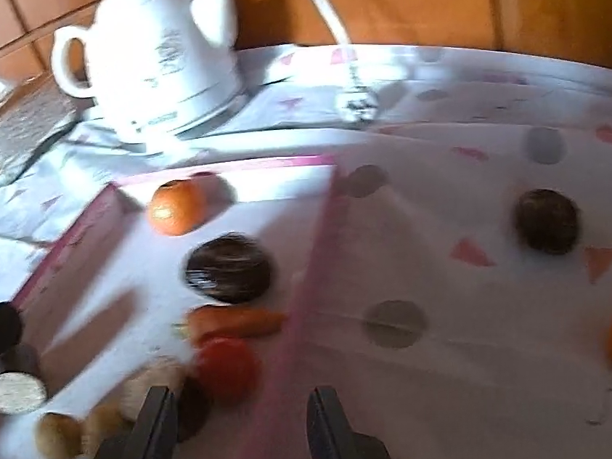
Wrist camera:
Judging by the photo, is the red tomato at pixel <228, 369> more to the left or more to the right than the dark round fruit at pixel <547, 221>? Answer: left
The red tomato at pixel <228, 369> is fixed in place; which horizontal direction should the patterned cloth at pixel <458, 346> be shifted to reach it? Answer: left
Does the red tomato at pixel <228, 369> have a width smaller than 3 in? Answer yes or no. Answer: Yes
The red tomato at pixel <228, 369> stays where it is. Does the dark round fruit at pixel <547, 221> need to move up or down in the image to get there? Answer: down
